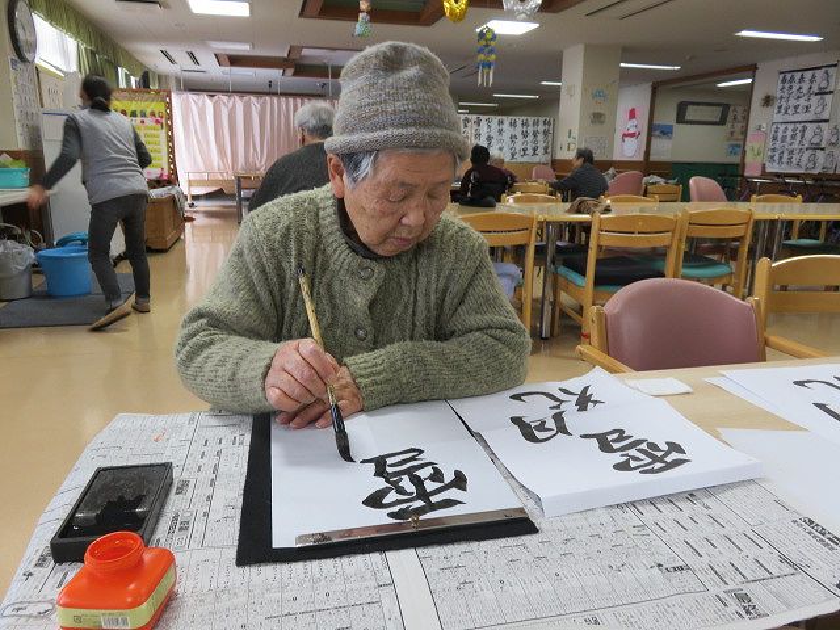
Relative to the camera, the calligraphy brush sits at a depth of 41.4 in.
Relative to the camera, point 743,469 sits at a depth of 37.4 in.
Relative to the camera, point 282,469 sits at a depth of 38.0 in.
Relative to the camera, point 202,512 sits at a depth of 34.7 in.
Relative to the camera, point 358,78 sits at a depth of 43.3 in.
